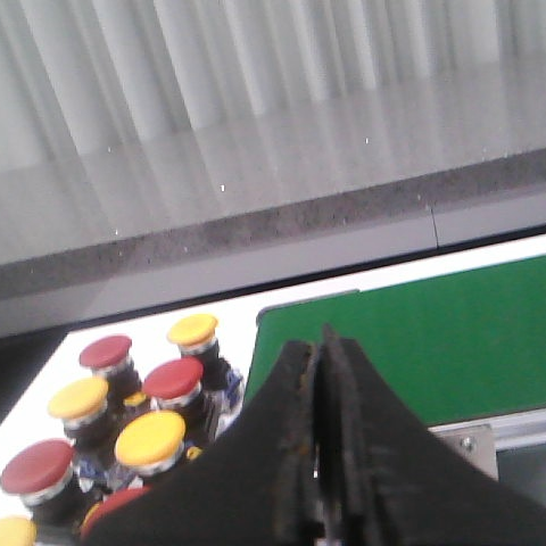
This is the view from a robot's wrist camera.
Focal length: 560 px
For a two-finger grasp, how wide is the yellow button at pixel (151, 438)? Roughly 3.8 centimetres
